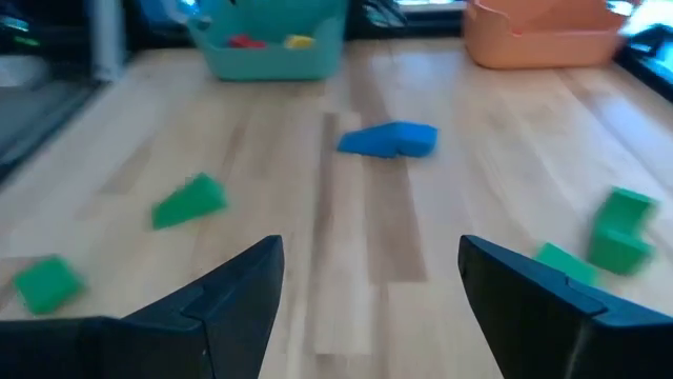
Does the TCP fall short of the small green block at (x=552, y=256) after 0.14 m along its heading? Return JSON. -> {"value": false}
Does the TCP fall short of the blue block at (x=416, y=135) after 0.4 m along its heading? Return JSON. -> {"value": false}
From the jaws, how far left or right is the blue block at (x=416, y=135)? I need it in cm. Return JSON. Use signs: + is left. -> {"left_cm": -6.1}
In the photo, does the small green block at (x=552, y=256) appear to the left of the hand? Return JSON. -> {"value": false}
